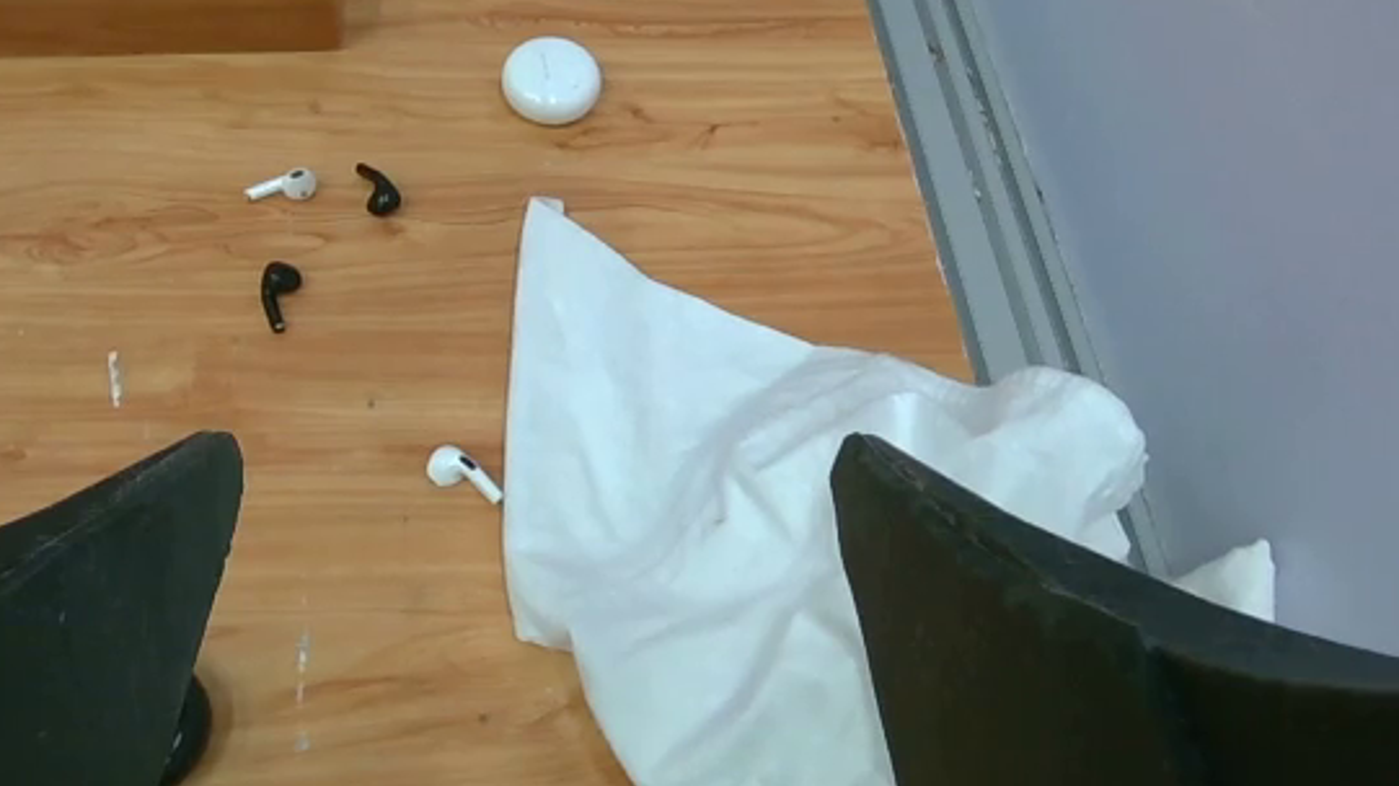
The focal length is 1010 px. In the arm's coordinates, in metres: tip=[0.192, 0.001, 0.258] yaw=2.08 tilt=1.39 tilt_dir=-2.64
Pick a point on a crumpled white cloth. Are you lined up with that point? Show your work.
Crumpled white cloth: at (792, 544)
Spot straight below the gripper: (500, 727)
Gap right in the picture ≈ 0.100 m
Gap up in the picture ≈ 0.055 m
Picture right, in the arm's axes = (cos(yaw), sin(yaw)) = (cos(2.08), sin(2.08)) = (-0.487, 0.873)
Picture up, in the arm's axes = (-sin(yaw), cos(yaw)) = (-0.873, -0.487)
Move = gap right × picture right + gap up × picture up = 0.100 × (-0.487, 0.873) + 0.055 × (-0.873, -0.487) = (-0.097, 0.061) m
Target = tip + move = (0.192, 0.001) + (-0.097, 0.061) = (0.095, 0.062) m
Length of the move = √((-0.097)² + 0.061²) = 0.115 m
Lined up (within 0.02 m)? 0.115 ≥ 0.02, so no
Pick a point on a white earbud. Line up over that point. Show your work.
White earbud: at (277, 187)
Spot straight below the gripper: (500, 727)
Gap right in the picture ≈ -0.113 m
Gap up in the picture ≈ 0.234 m
Picture right, in the arm's axes = (cos(yaw), sin(yaw)) = (cos(2.08), sin(2.08)) = (-0.487, 0.873)
Picture up, in the arm's axes = (-sin(yaw), cos(yaw)) = (-0.873, -0.487)
Move = gap right × picture right + gap up × picture up = -0.113 × (-0.487, 0.873) + 0.234 × (-0.873, -0.487) = (-0.149, -0.213) m
Target = tip + move = (0.192, 0.001) + (-0.149, -0.213) = (0.043, -0.212) m
Length of the move = √((-0.149)² + (-0.213)²) = 0.260 m
Lined up before moving (within 0.02 m)? 0.260 ≥ 0.02, so no
